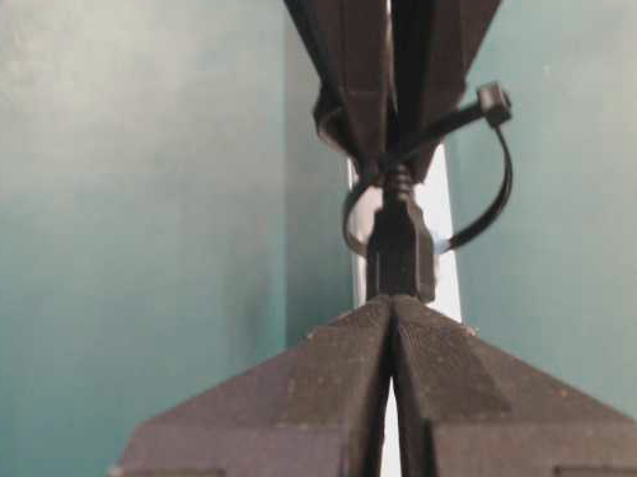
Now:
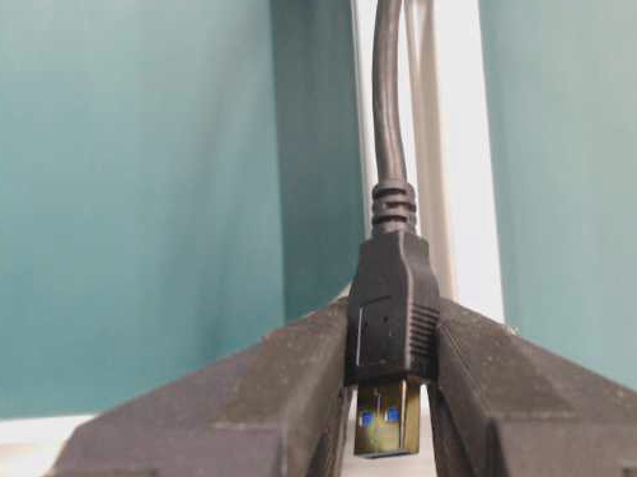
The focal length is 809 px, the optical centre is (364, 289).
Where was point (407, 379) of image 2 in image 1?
moved
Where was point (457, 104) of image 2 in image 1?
hidden
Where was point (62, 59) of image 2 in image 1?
[103, 377]
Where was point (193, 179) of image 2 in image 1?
out of view
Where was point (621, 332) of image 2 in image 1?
out of view
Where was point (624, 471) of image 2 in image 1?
on the gripper
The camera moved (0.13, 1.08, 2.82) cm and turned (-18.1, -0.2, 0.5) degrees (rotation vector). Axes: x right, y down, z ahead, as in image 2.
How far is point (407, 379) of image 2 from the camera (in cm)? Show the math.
Match in image 1: it moved, so can't triangulate
Estimated depth ≈ 13.6 cm
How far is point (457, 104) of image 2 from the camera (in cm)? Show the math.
Match in image 1: hidden, so can't triangulate
Estimated depth ≈ 19.8 cm
